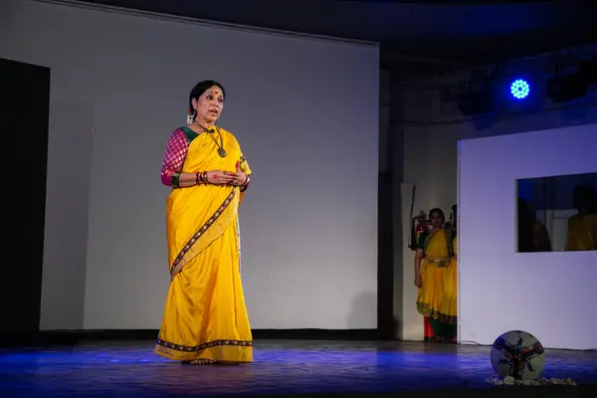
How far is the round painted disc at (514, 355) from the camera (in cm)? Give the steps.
Edge pixels: (489, 355), (545, 355)
Actual span ≈ 23.8 cm
Span in pixels = 545 - 489 = 56 px
Focal length ≈ 950 px
Depth = focal length × actual span / span in pixels = 950 × 23.8 / 56 = 403.8 cm
